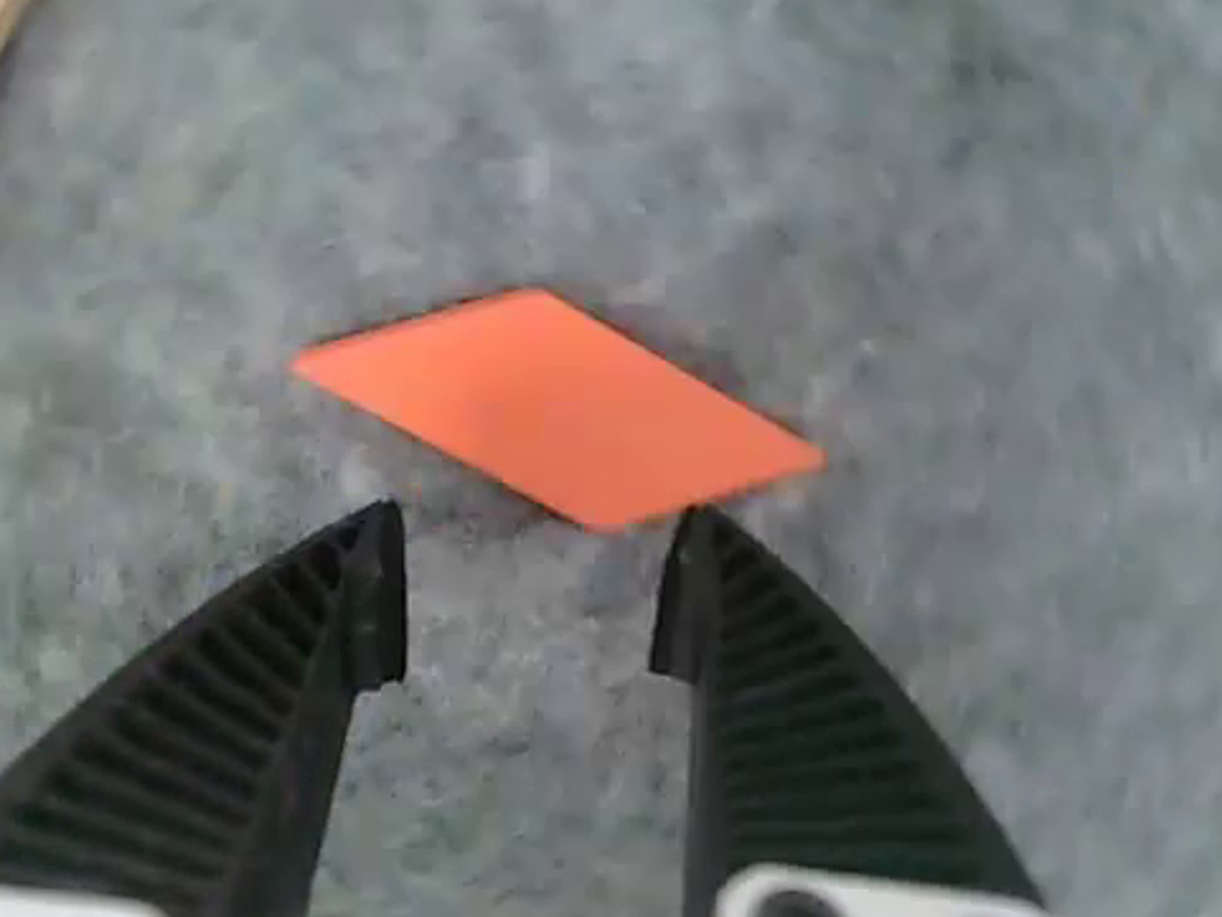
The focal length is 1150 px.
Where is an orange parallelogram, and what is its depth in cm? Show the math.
Position in the image: (517, 384)
Endpoints: (518, 489), (605, 325)
Apparent size = √((605 - 518)² + (489 - 325)²) = 186 px
True size ≈ 2.5 cm
Distance = focal length × true size / apparent size = 1150 × 2.5 / 186 = 15.5 cm
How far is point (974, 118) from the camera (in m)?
0.168
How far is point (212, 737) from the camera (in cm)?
9.2
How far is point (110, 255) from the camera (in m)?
0.151
